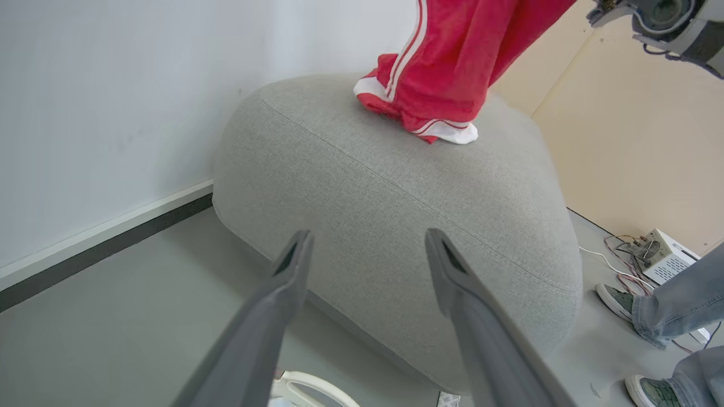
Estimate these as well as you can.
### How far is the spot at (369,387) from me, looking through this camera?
About 18.1 inches

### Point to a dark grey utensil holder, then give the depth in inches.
Not visible

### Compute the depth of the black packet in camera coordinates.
Not in this picture

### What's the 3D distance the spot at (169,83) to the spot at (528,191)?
About 21.5 inches

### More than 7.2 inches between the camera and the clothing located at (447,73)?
Yes

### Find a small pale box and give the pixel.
(659,257)

